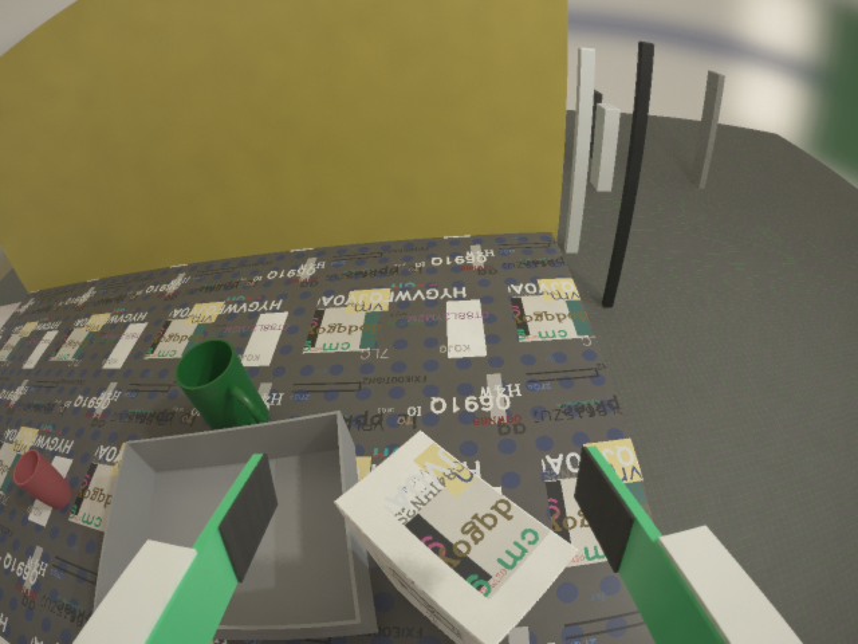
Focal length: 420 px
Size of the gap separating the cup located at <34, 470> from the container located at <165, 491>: 13.9 cm
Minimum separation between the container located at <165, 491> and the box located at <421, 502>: 2.2 cm
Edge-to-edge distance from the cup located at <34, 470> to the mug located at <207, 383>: 23.1 cm
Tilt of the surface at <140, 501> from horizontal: 90°
